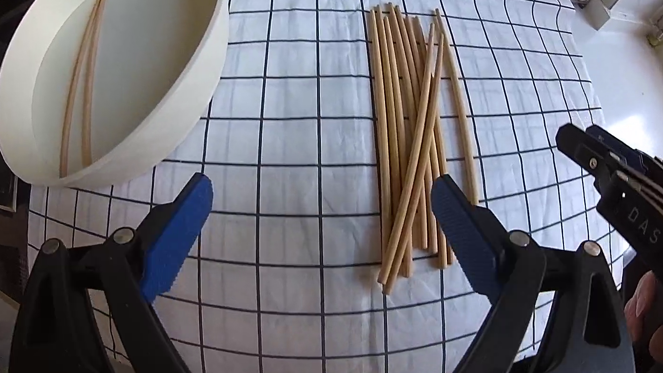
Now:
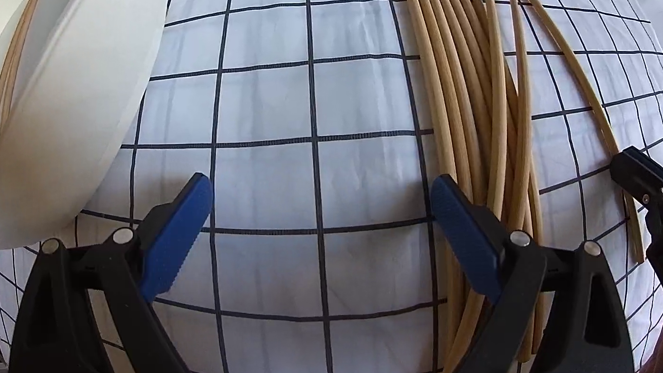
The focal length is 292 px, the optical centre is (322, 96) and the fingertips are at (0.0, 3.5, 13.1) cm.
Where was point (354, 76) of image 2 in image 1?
[341, 87]
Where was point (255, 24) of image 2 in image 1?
[285, 51]
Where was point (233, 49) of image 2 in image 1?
[272, 66]
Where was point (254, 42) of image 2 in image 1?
[284, 63]
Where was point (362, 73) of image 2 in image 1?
[345, 85]
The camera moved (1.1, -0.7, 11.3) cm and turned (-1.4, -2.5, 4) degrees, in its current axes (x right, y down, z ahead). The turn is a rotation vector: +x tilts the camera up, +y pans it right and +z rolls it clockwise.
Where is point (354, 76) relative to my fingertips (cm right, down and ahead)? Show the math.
In image 1: (341, 87)
Lens distortion: small
With the camera's turn undone = (341, 87) rotated by (1.4, 2.5, -4) degrees = (353, 78)
Disparity in y = 78 − 76 = 2 px, too small to triangulate
Depth by eye ≈ 13.8 cm
Right of the camera = (x − centre x) × depth ÷ focal length = (354 − 322) × 13.8 ÷ 292 = 1.5 cm
Down from the camera = (y − centre y) × depth ÷ focal length = (76 − 96) × 13.8 ÷ 292 = -0.9 cm
Offset = (right, down, depth) − fingertips = (1.5, -0.9, 13.8) − (0.0, 3.5, 13.1) = (1.5, -4.4, 0.7) cm
Between the fingers? no
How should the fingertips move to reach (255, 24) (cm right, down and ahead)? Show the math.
In image 1: (285, 51)
Lens distortion: small
With the camera's turn undone = (285, 51) rotated by (1.4, 2.5, -4) degrees = (294, 46)
Disparity in x = 294 − 255 = 39 px
Pixels from centre = 294 − 322 = -28 px
Depth = (focal length × move right − pixels from centre × move ahead) ÷ disparity = (292 × 1.1 − (-28) × 11.3) ÷ 39 = (321.2 − (-316.4)) ÷ 39 = 637.6 ÷ 39 = 16.3 cm
Right of the camera ≈ -3.9 cm
Down from the camera ≈ -4.2 cm
Offset = (right, down, depth) − fingertips = (-3.9, -4.2, 16.3) − (0.0, 3.5, 13.1) = (-3.9, -7.7, 3.2) cm
Between the fingers? no
